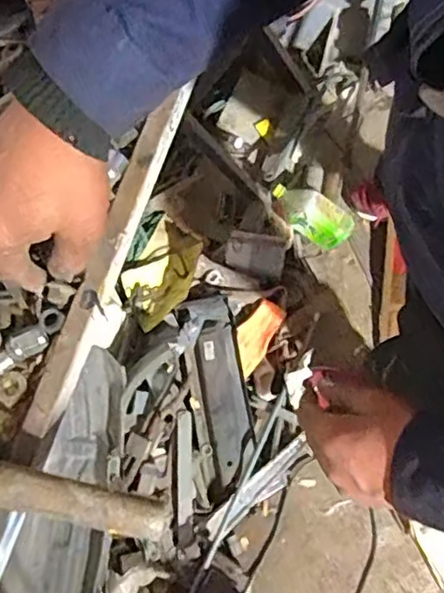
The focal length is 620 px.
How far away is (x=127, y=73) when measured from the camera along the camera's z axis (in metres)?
0.360

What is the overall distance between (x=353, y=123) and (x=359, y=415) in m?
1.192

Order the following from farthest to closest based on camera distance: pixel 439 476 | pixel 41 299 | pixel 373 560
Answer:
1. pixel 373 560
2. pixel 41 299
3. pixel 439 476

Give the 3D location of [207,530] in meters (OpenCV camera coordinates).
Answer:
(-0.029, 0.495, 1.309)

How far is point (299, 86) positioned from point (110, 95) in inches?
51.76

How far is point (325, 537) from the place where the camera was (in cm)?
133.4

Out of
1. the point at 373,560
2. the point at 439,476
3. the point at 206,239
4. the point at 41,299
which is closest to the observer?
the point at 439,476

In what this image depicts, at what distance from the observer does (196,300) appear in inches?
54.87

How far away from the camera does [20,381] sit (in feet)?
1.553

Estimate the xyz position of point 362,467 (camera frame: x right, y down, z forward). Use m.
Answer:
(0.111, 0.134, 0.480)

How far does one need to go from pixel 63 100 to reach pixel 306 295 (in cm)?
116.4

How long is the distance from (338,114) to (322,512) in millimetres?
951

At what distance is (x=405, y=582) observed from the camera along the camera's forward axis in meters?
1.301

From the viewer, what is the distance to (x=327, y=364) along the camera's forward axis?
138.8 centimetres

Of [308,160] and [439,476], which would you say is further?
[308,160]

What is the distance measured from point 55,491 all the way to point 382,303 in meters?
1.150

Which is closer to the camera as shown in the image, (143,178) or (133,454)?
(143,178)

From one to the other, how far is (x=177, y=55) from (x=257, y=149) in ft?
4.012

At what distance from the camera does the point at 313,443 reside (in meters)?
0.522

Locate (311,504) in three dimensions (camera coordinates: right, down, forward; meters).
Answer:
(0.199, 0.457, 1.351)

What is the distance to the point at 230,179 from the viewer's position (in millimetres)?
1551

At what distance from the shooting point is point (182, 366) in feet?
4.575

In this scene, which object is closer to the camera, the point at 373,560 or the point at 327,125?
the point at 373,560
